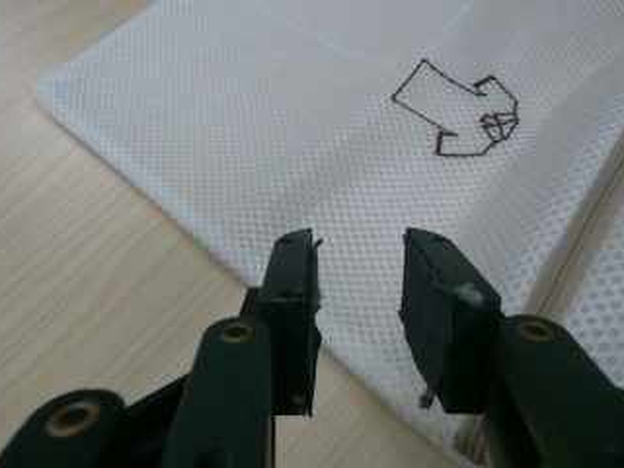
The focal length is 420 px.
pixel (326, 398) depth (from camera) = 16.7 cm
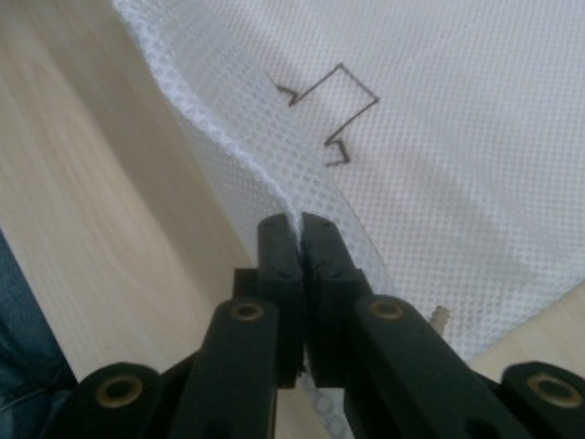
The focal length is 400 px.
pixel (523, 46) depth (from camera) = 23.6 cm
